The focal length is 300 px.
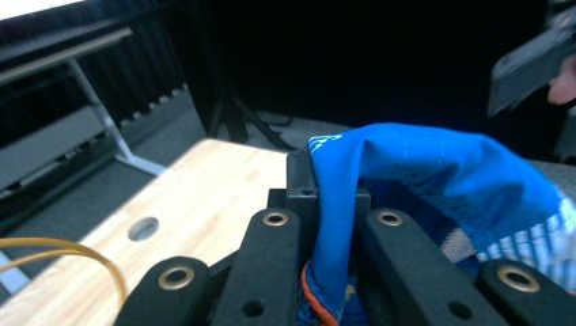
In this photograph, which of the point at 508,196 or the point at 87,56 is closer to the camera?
the point at 508,196

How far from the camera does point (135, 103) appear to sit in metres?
2.18

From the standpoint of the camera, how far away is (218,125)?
5.172ft

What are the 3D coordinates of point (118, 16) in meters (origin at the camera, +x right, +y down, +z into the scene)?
(-0.693, -0.603, 1.206)

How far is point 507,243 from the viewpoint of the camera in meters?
0.09

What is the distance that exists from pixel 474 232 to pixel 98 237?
1.773 ft

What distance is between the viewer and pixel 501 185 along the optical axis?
3.38 inches

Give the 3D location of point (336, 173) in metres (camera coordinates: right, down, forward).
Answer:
(0.014, 0.003, 0.084)

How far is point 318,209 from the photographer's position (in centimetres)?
8.4

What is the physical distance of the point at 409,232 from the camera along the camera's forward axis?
69mm

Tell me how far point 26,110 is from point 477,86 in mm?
2068

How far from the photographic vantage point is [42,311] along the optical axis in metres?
0.39

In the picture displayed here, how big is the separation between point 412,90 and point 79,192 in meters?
1.80

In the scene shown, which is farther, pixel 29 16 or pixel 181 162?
pixel 29 16

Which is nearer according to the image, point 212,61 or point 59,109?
point 212,61

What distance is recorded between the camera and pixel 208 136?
1.60 metres

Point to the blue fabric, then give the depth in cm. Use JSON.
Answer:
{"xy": [408, 184], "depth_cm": 9.4}

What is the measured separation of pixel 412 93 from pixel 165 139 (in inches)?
59.27
